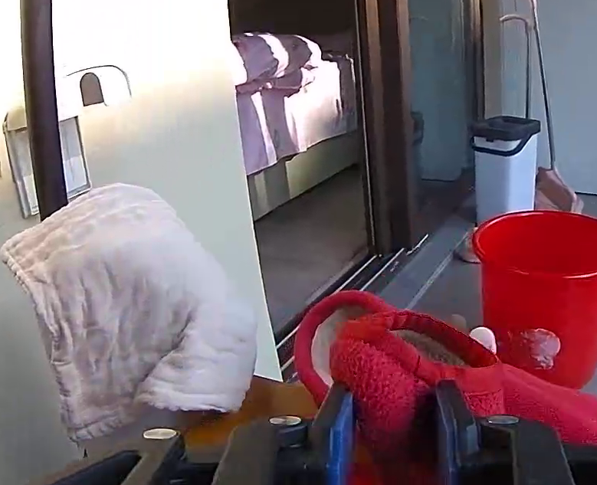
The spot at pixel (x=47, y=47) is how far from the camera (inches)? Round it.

15 in.

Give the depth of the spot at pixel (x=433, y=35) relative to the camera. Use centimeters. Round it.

204 cm.

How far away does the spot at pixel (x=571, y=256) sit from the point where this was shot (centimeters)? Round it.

119 cm.

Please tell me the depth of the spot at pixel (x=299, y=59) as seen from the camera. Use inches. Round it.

75 in.

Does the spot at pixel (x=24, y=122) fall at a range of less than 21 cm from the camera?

No.

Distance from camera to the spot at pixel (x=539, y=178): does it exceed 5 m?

No.

